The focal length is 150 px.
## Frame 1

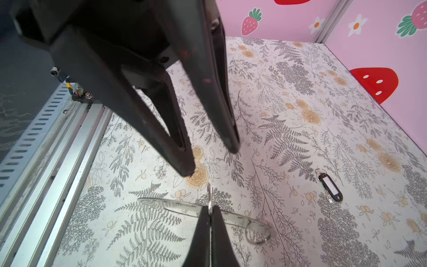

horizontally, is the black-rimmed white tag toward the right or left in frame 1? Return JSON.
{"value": "right"}
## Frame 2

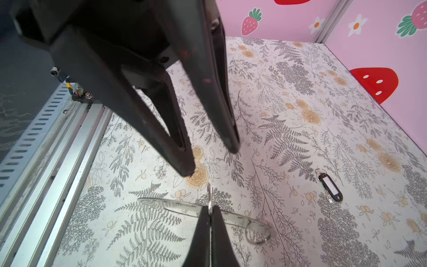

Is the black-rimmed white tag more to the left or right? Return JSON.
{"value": "right"}
